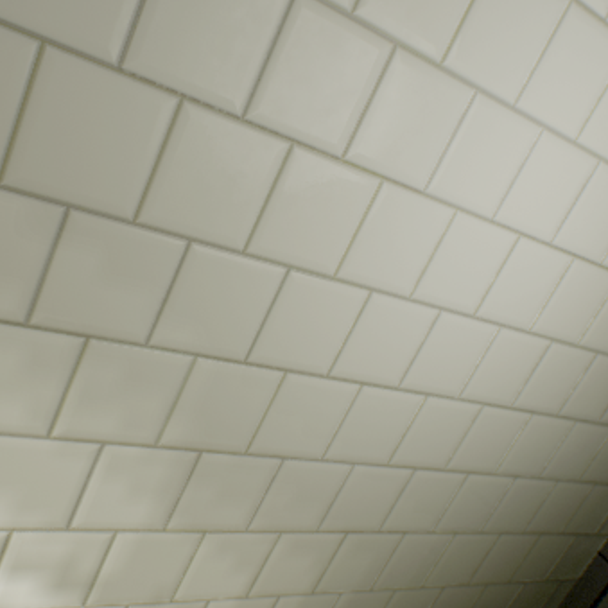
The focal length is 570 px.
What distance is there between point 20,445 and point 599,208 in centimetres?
158

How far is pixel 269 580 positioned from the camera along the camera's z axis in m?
1.79

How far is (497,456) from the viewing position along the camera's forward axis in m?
2.07

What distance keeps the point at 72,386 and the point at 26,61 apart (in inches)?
25.1

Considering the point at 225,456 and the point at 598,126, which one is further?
the point at 598,126

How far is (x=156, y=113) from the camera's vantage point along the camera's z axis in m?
0.95

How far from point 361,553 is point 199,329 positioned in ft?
3.59

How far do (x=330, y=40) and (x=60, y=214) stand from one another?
0.60m

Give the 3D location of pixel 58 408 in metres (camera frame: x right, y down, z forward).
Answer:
(-0.51, 0.21, 1.14)

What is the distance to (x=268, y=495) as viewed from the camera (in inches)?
62.9

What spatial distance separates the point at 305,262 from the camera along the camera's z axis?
1.28 m

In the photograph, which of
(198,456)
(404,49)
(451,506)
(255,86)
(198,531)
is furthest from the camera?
(451,506)

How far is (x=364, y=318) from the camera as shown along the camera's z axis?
1.46 meters

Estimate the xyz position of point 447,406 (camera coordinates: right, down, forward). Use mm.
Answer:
(391, 281, 1800)

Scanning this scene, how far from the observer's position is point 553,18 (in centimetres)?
130

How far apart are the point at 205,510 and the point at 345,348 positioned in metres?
0.55

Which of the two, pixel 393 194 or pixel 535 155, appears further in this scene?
pixel 535 155

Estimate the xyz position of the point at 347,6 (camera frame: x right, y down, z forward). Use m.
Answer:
(0.08, -0.55, 1.04)

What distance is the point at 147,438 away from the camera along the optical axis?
1295 mm

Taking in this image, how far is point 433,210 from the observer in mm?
1397

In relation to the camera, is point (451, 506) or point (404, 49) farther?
point (451, 506)

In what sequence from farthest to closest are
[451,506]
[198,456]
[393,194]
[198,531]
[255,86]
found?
[451,506], [198,531], [198,456], [393,194], [255,86]

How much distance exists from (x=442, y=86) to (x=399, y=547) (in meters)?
1.48
